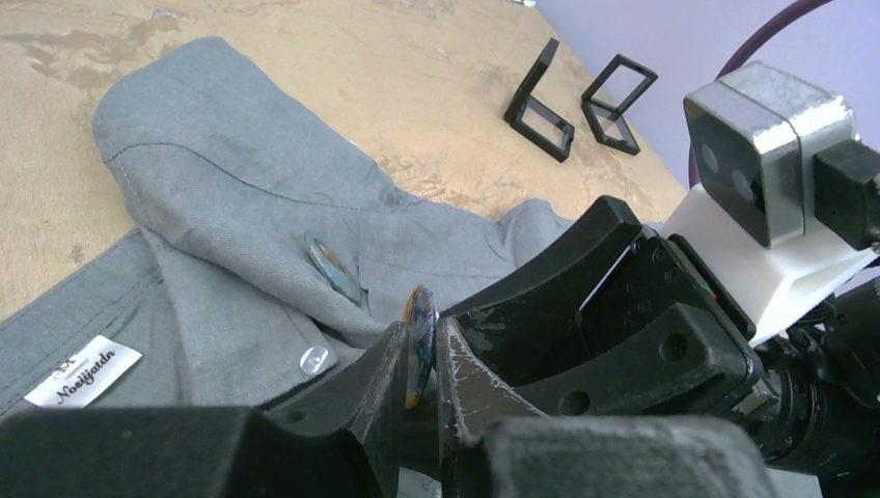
Q: Identify whether the white neck label seen at 86,374 is left or right of the gripper in the image.
[A] left [B] right
A: [A]
